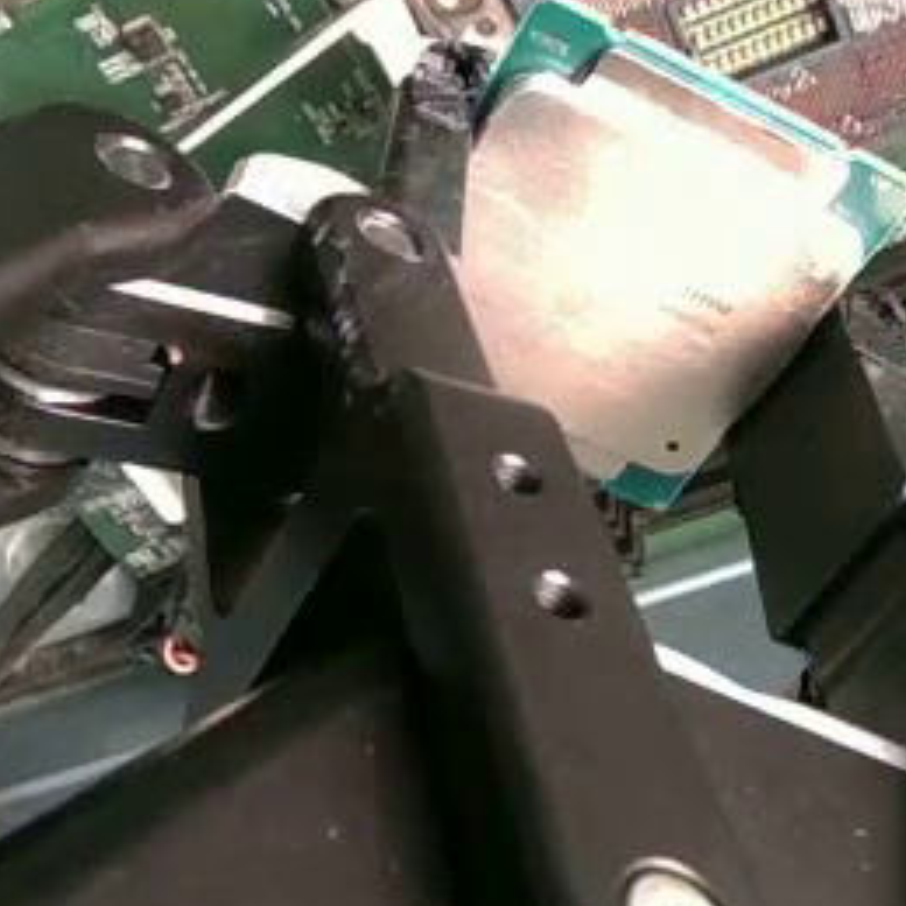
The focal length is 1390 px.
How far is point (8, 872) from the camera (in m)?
0.061
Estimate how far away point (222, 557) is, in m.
0.115
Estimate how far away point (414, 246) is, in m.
0.119
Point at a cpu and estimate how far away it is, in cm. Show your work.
Position in the image: (666, 236)
Edge pixels: (465, 175), (791, 351)
Apparent size = √((791 − 465)² + (351 − 175)²) = 370 px
Real size ≈ 3.9 cm
Distance = focal length × real size ÷ apparent size = 1390 × 3.9 ÷ 370 = 14.7 cm
